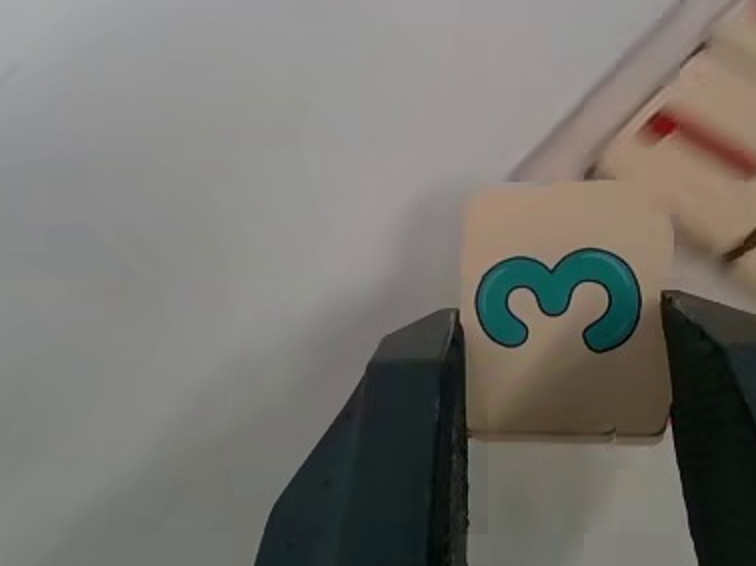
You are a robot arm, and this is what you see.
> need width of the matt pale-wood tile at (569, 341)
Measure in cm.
About 2.4 cm
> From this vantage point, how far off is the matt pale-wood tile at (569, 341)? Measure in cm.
About 9.6 cm
